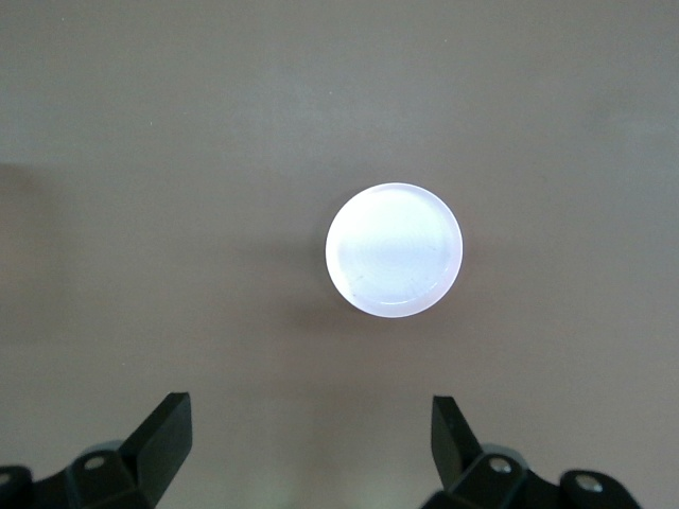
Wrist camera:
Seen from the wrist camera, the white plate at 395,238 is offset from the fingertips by 0.087 m right.
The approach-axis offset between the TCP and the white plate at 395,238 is 0.405 m.
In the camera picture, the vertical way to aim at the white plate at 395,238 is up.
